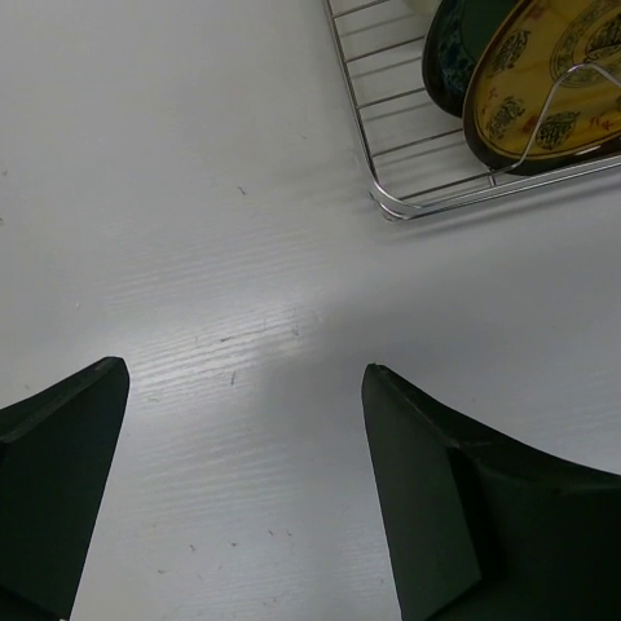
Query: Tool tip moves 0.3 m along its heading. Still short of the small gold-patterned plate at x=593, y=119 afterwards?
Result: No.
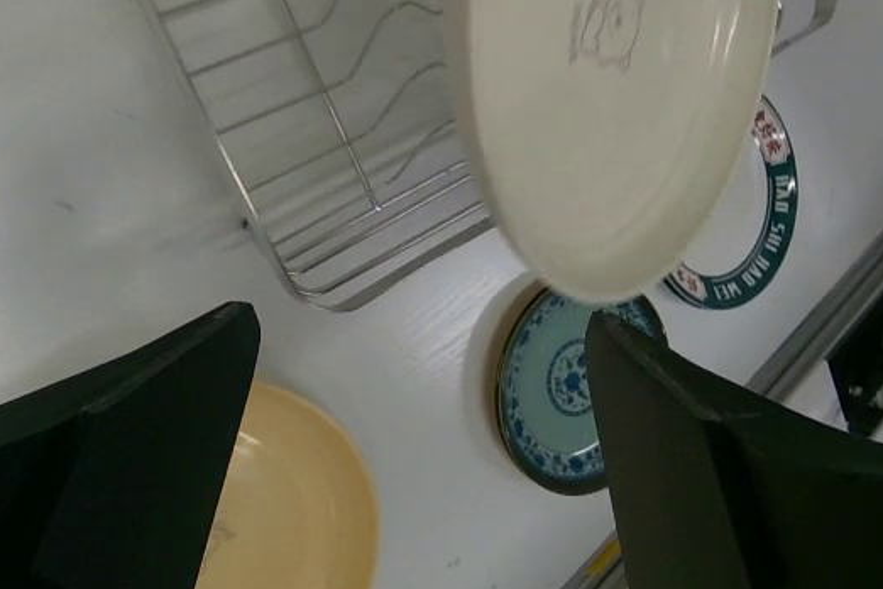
Query: Tool tip moves 0.06 m along its heading. Still short of the dark-blue-rimmed plate at x=542, y=395 afterwards?
Result: Yes.
